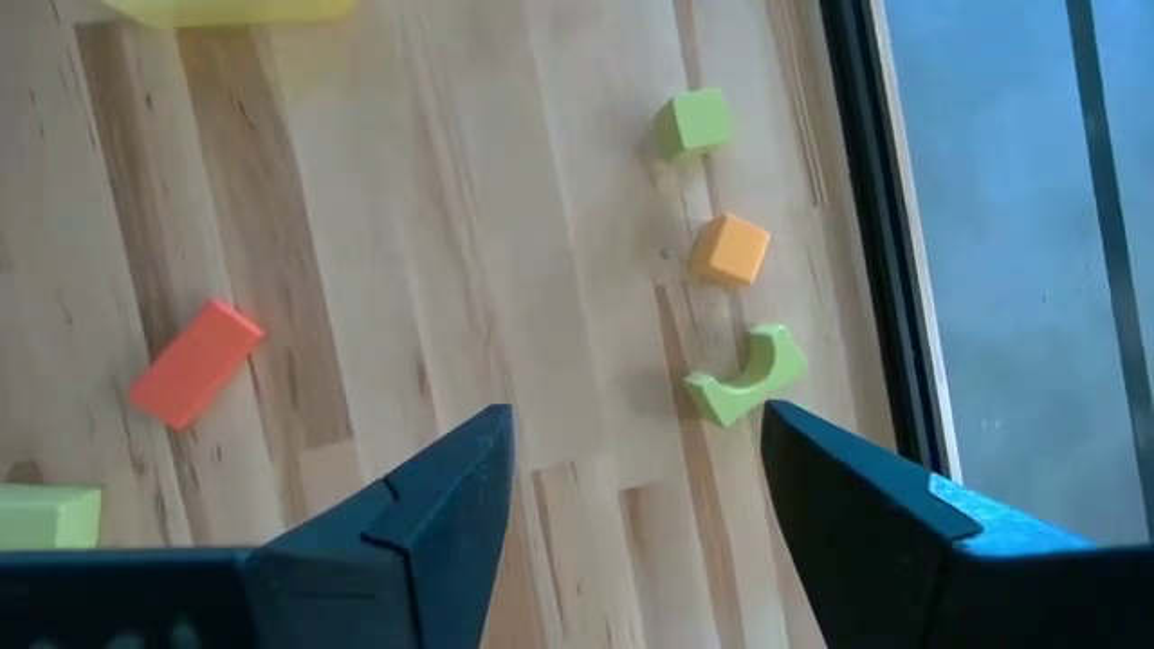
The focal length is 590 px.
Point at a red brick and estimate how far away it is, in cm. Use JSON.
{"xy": [195, 361], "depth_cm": 28.2}
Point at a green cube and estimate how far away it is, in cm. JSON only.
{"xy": [695, 123], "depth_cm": 31.5}
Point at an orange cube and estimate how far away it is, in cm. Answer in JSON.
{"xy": [732, 251], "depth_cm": 32.0}
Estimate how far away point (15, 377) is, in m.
0.28
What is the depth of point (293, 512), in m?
0.31
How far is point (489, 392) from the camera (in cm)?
32.6
